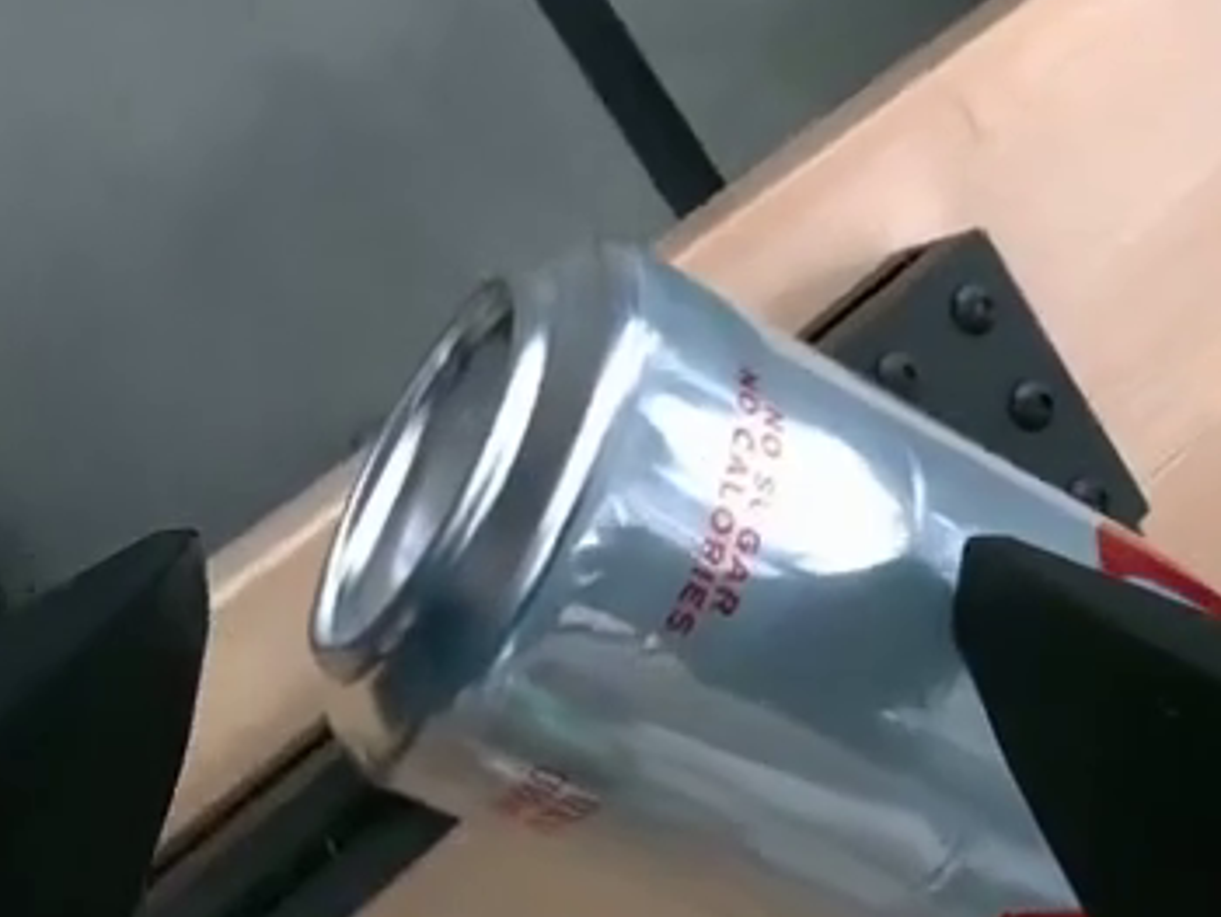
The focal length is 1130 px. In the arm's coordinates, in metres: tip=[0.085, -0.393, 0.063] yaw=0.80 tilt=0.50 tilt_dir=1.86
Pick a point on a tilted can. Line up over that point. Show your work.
Tilted can: at (709, 611)
Where the gripper would land: (612, 573)
Error right in the image: about 0.006 m
Error up in the image: about -0.003 m
Image right, in the arm's axes = (cos(yaw), sin(yaw)) = (cos(0.80), sin(0.80)) = (0.697, 0.717)
Image up, in the arm's axes = (-sin(yaw), cos(yaw)) = (-0.717, 0.697)
Move = error right * image right + error up * image up = 0.006 * (0.697, 0.717) + (-0.003) * (-0.717, 0.697) = (0.006, 0.002) m
Target = tip + move = (0.085, -0.393) + (0.006, 0.002) = (0.091, -0.391) m
Length of the move = sqrt(0.006^2 + 0.002^2) = 0.006 m
Lined up already (within 0.02 m)? 0.006 < 0.02, so yes
